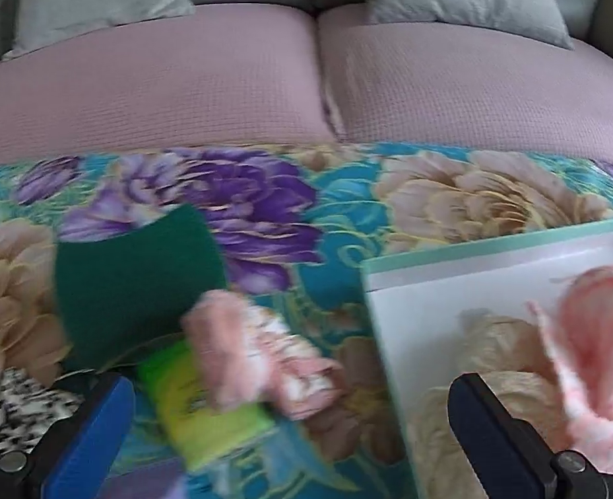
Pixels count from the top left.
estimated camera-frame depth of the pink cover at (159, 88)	42.0 cm.
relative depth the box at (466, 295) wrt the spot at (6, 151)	-12.8 cm.
